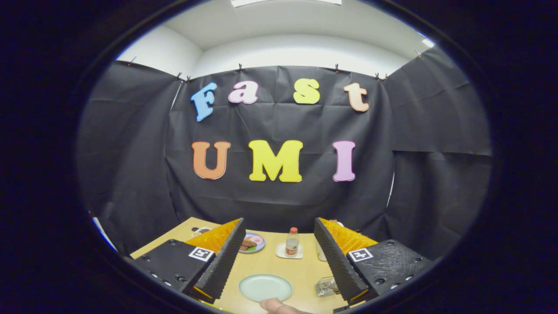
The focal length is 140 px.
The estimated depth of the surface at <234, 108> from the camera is 958 mm.
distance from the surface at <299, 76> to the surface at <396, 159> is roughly 1063 mm
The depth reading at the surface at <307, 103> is 940 mm.
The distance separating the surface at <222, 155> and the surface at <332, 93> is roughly 986 mm.
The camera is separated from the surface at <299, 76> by 958 mm.
